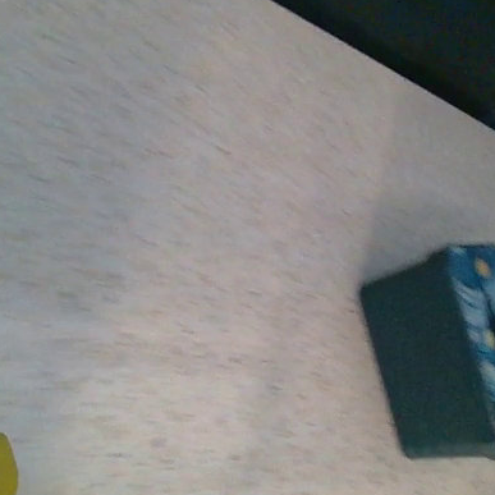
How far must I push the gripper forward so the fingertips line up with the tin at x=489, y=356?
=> I'd say 17.2 cm.
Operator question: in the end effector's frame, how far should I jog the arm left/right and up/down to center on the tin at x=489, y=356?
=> You'd move 13.4 cm right and 9.9 cm down.
